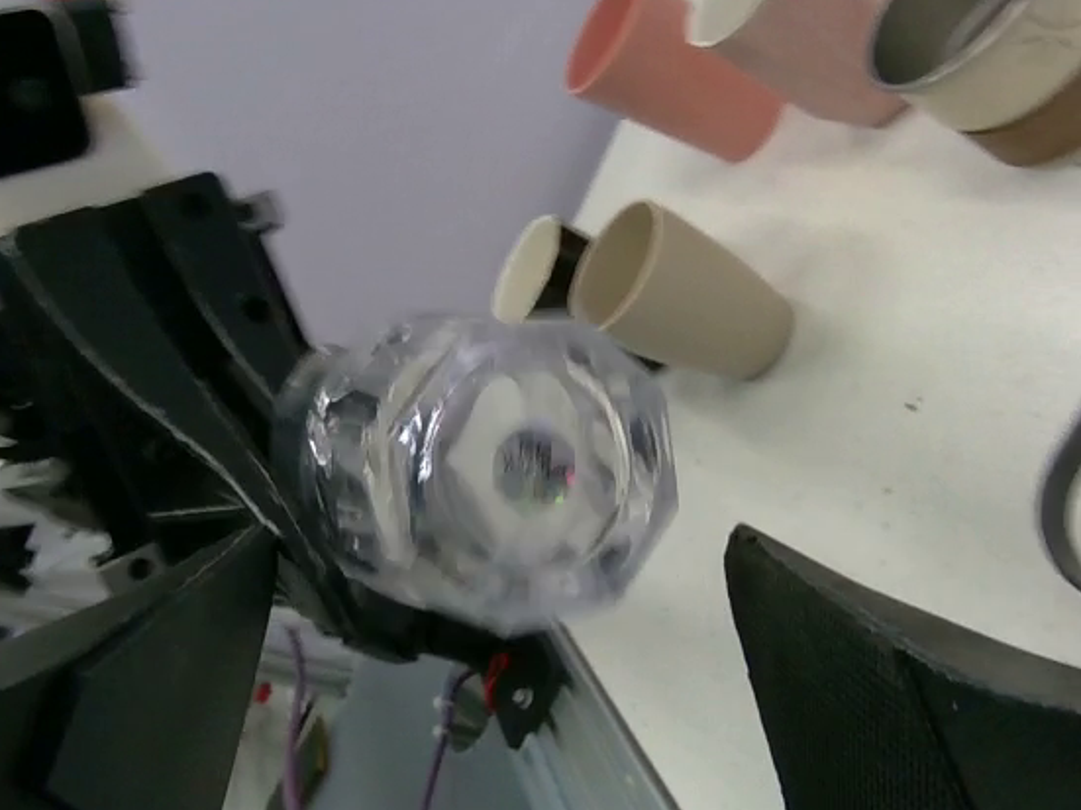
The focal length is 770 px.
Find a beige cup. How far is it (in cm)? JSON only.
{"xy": [675, 291], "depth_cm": 38.3}
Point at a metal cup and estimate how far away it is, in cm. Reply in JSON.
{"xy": [989, 36], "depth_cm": 26.4}
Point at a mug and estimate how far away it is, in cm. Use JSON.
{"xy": [538, 271], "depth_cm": 48.7}
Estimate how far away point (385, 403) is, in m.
0.129
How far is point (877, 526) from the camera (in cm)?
33.5
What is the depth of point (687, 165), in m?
0.593
